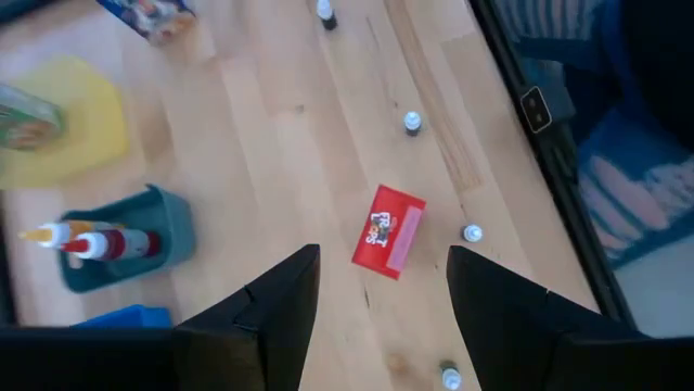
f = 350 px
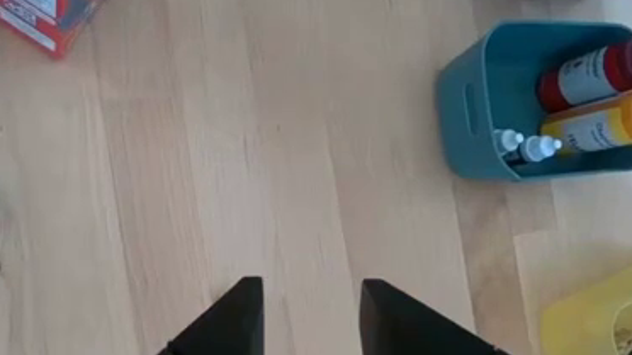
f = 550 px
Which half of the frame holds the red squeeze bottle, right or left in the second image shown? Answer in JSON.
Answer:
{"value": "right"}
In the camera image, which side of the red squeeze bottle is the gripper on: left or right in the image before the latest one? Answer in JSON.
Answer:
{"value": "right"}
